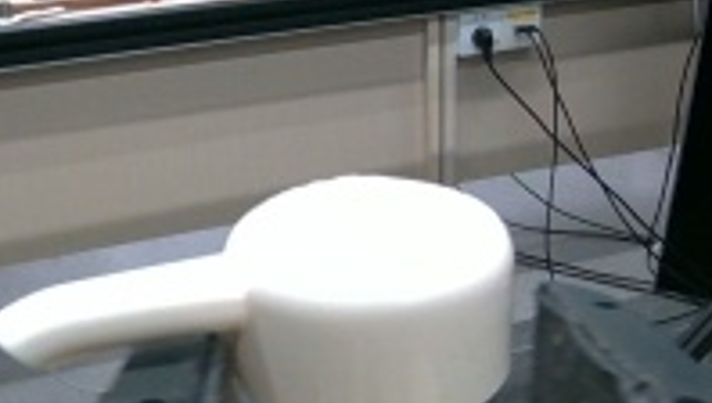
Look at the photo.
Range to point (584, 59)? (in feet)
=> 5.5 ft or so.
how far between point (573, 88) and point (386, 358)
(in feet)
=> Estimated: 5.6 ft.
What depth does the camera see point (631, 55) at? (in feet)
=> Estimated at 5.6 ft.
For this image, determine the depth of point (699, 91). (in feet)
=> It's about 4.3 ft away.
